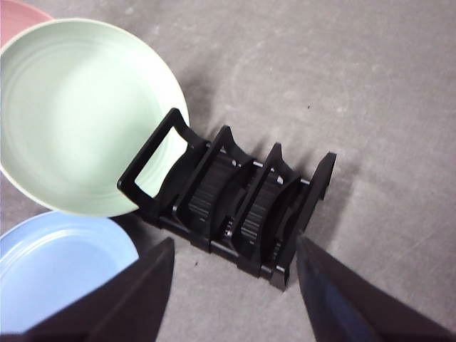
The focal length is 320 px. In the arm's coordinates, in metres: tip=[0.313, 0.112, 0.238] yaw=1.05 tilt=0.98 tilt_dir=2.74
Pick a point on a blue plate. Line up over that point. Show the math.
Blue plate: pixel (58, 256)
Where the gripper would land: (273, 331)
Gap right in the image ≈ -0.228 m
Gap up in the image ≈ 0.076 m
Image right, in the arm's axes = (cos(yaw), sin(yaw)) = (cos(1.05), sin(1.05)) = (0.498, 0.867)
Image up, in the arm's axes = (-sin(yaw), cos(yaw)) = (-0.867, 0.498)
Move = gap right * image right + gap up * image up = -0.228 * (0.498, 0.867) + 0.076 * (-0.867, 0.498) = (-0.179, -0.160) m
Target = tip + move = (0.313, 0.112) + (-0.179, -0.160) = (0.134, -0.048) m
Distance to move = sqrt((-0.179)^2 + (-0.160)^2) = 0.240 m
Already lined up (within 0.02 m)? 0.240 >= 0.02, so no
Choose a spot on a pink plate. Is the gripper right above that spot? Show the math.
Pink plate: pixel (19, 16)
Where the gripper would land: (273, 331)
Gap right in the image ≈ -0.274 m
Gap up in the image ≈ 0.327 m
Image right, in the arm's axes = (cos(yaw), sin(yaw)) = (cos(1.05), sin(1.05)) = (0.498, 0.867)
Image up, in the arm's axes = (-sin(yaw), cos(yaw)) = (-0.867, 0.498)
Move = gap right * image right + gap up * image up = -0.274 * (0.498, 0.867) + 0.327 * (-0.867, 0.498) = (-0.420, -0.075) m
Target = tip + move = (0.313, 0.112) + (-0.420, -0.075) = (-0.107, 0.037) m
Distance to move = sqrt((-0.420)^2 + (-0.075)^2) = 0.427 m
Lined up (within 0.02 m)? 0.427 >= 0.02, so no
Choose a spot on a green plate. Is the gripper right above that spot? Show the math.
Green plate: pixel (87, 92)
Where the gripper would land: (273, 331)
Gap right in the image ≈ -0.171 m
Gap up in the image ≈ 0.212 m
Image right, in the arm's axes = (cos(yaw), sin(yaw)) = (cos(1.05), sin(1.05)) = (0.498, 0.867)
Image up, in the arm's axes = (-sin(yaw), cos(yaw)) = (-0.867, 0.498)
Move = gap right * image right + gap up * image up = -0.171 * (0.498, 0.867) + 0.212 * (-0.867, 0.498) = (-0.269, -0.043) m
Target = tip + move = (0.313, 0.112) + (-0.269, -0.043) = (0.044, 0.069) m
Distance to move = sqrt((-0.269)^2 + (-0.043)^2) = 0.272 m
Lined up (within 0.02 m)? 0.272 >= 0.02, so no
